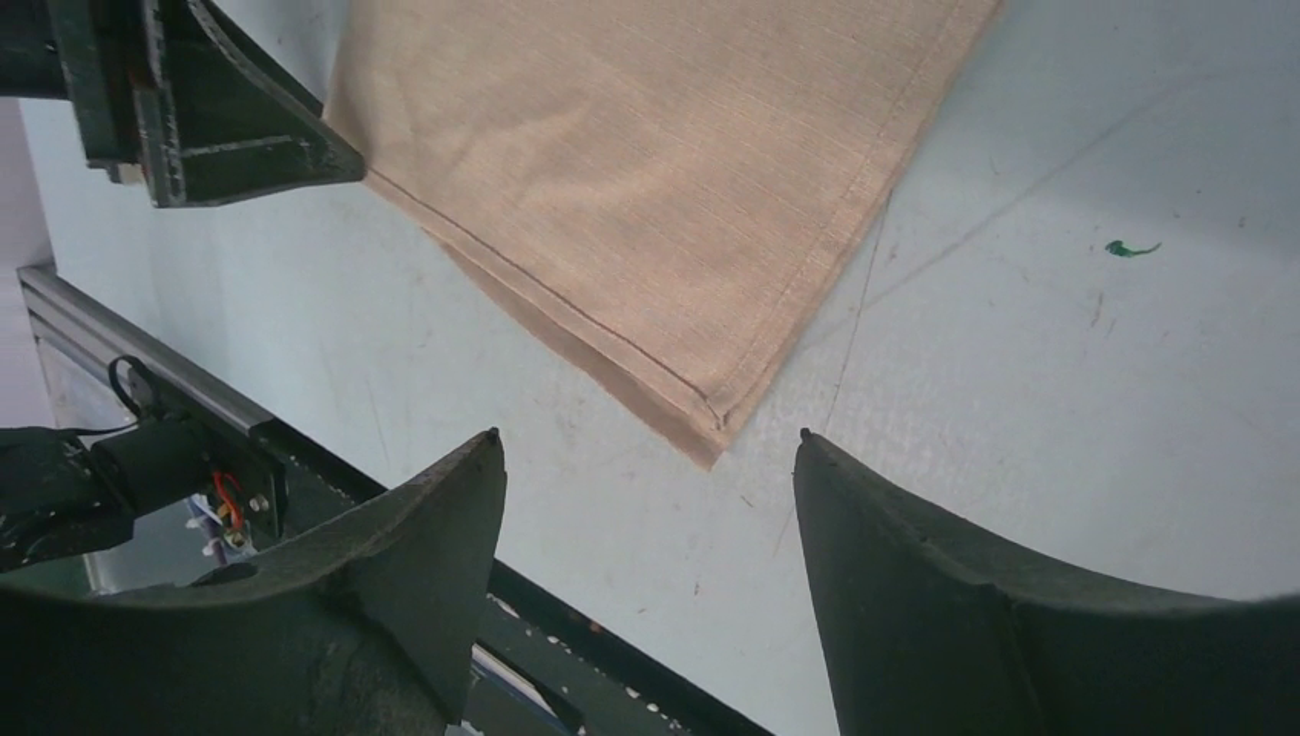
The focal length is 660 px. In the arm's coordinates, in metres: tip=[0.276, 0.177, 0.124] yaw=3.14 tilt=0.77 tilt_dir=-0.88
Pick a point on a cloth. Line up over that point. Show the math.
Cloth: at (643, 152)
Going straight down, the gripper lands at: (812, 331)
Gap right in the picture: about -0.070 m
Gap up in the picture: about 0.061 m
Picture right, in the arm's axes = (cos(yaw), sin(yaw)) = (cos(3.14), sin(3.14)) = (-1.000, 0.002)
Picture up, in the arm's axes = (-sin(yaw), cos(yaw)) = (-0.002, -1.000)
Move = gap right * picture right + gap up * picture up = -0.070 * (-1.000, 0.002) + 0.061 * (-0.002, -1.000) = (0.070, -0.061) m
Goal = tip + move = (0.276, 0.177) + (0.070, -0.061) = (0.346, 0.116) m
Length of the move = sqrt(0.070^2 + (-0.061)^2) = 0.093 m
Lined up before moving (within 0.02 m)? 0.093 >= 0.02, so no
